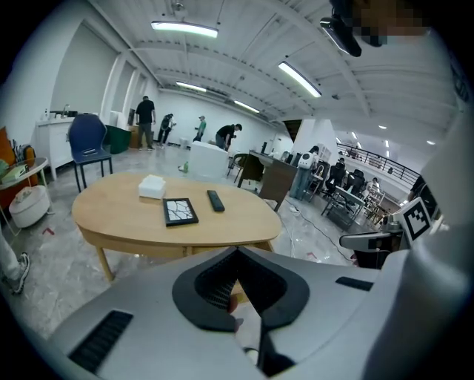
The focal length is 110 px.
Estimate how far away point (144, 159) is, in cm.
204.1
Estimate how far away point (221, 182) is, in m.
2.166
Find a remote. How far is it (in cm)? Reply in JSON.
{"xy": [215, 201], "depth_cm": 51.2}
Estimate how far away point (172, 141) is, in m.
4.712
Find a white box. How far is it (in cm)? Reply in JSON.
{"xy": [152, 186], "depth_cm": 38.5}
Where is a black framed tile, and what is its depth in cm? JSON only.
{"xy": [179, 211], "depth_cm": 38.4}
